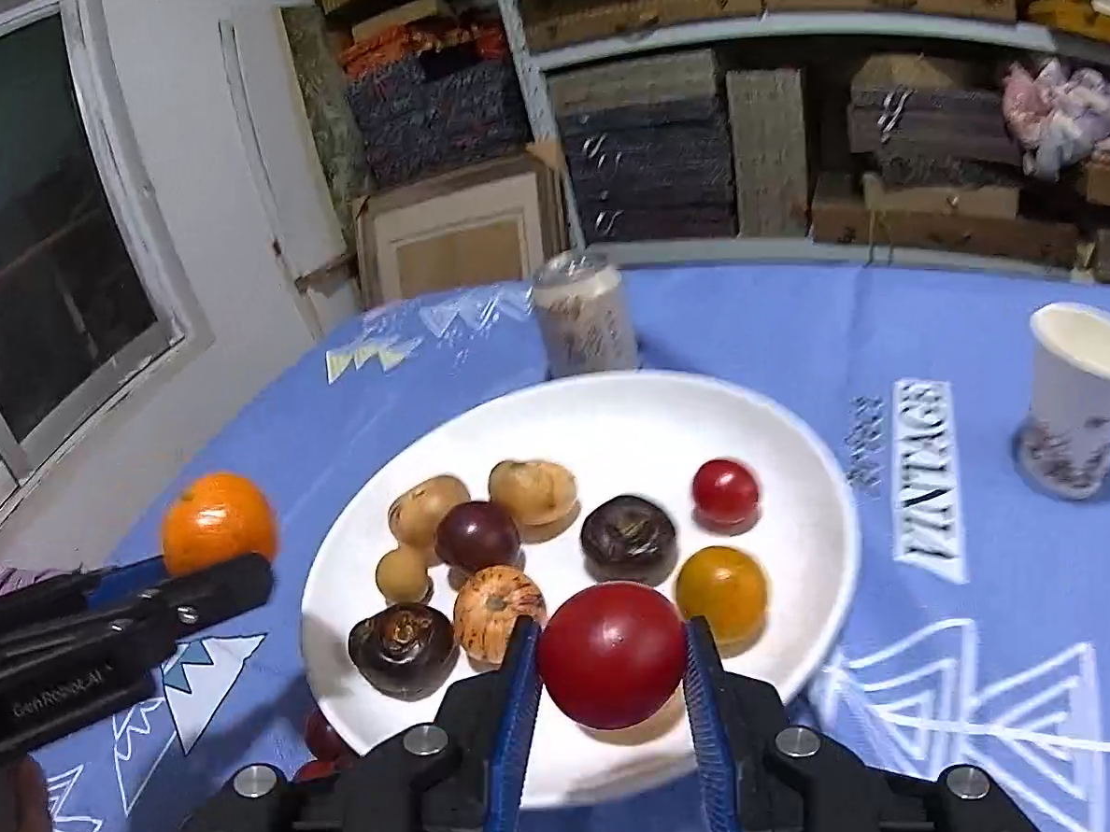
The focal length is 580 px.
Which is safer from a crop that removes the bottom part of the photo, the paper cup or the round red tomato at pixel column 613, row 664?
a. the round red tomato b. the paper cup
b
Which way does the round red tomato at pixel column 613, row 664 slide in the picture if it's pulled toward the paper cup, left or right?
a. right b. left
a
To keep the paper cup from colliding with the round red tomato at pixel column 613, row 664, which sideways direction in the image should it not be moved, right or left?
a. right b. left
b
